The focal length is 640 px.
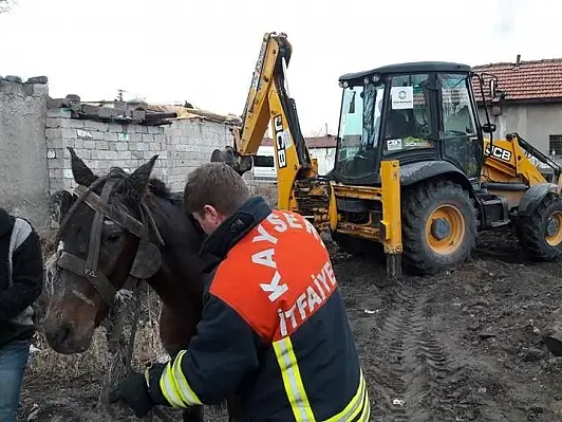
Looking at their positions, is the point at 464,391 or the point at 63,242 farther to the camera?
the point at 464,391

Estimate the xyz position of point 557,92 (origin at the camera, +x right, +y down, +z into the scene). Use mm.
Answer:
(8836, -3788, 20016)

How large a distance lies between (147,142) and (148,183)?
886 centimetres

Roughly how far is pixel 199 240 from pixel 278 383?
112cm

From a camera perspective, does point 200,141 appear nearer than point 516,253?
No

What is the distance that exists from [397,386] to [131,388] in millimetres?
3218

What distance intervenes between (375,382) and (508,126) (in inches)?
682

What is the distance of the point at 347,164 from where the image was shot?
9.14 meters

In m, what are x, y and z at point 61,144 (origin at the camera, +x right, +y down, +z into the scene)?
(-3.19, -0.97, 9.50)

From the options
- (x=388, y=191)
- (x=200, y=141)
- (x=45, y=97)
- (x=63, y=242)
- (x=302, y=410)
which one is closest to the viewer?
(x=302, y=410)

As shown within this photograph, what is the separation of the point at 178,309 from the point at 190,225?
15.6 inches

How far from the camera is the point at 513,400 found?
14.7ft

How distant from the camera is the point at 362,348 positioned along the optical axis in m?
5.84

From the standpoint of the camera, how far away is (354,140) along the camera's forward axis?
29.7 ft

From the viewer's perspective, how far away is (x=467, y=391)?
4666mm

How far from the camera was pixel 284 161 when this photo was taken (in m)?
8.88

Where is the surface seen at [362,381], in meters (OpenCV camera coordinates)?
(0.31, 0.64, 2.39)

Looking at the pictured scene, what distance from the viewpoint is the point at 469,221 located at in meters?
8.45

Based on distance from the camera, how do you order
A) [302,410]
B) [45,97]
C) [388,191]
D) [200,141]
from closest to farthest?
[302,410]
[388,191]
[45,97]
[200,141]

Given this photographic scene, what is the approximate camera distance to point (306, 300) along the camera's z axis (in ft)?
6.67

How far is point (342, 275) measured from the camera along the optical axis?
8.95 metres

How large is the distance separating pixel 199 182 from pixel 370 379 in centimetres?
338

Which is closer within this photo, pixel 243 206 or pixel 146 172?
pixel 243 206
